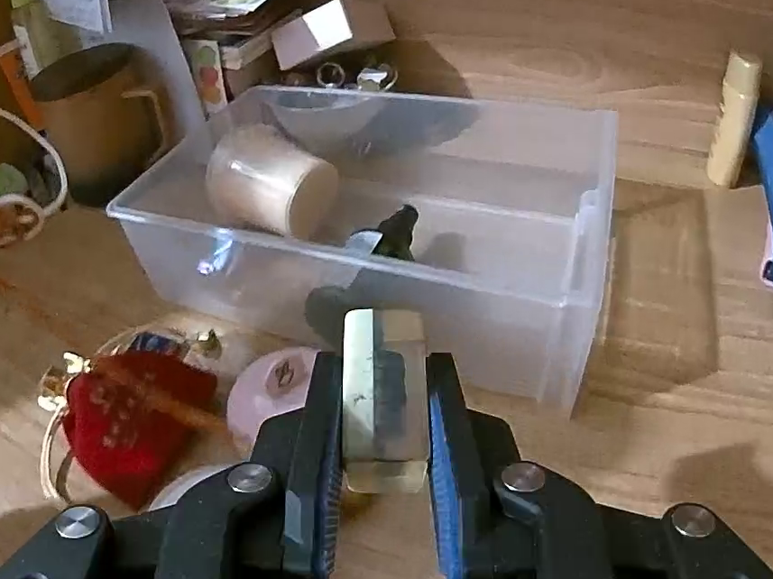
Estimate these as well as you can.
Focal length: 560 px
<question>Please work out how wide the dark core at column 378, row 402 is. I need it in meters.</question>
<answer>0.016 meters</answer>
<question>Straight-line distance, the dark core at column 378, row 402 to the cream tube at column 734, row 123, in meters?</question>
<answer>0.355 meters</answer>
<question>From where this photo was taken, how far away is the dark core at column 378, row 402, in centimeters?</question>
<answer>10.1 centimeters</answer>
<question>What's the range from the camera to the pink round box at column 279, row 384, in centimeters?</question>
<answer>21.7 centimeters</answer>
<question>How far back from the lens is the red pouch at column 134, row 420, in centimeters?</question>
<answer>23.5 centimeters</answer>
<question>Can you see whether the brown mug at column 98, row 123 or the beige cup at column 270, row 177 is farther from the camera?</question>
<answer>the brown mug</answer>
